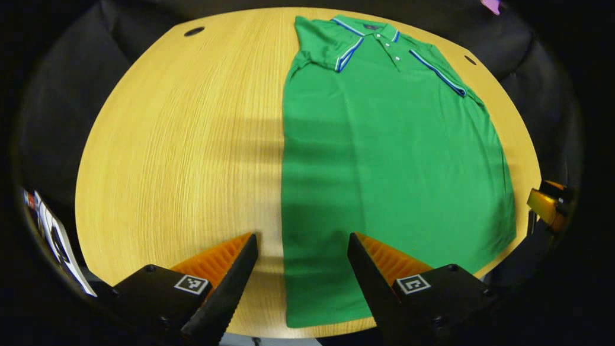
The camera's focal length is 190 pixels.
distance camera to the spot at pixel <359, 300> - 5 in
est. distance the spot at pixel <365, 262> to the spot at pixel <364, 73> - 10 in
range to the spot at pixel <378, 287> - 3 in
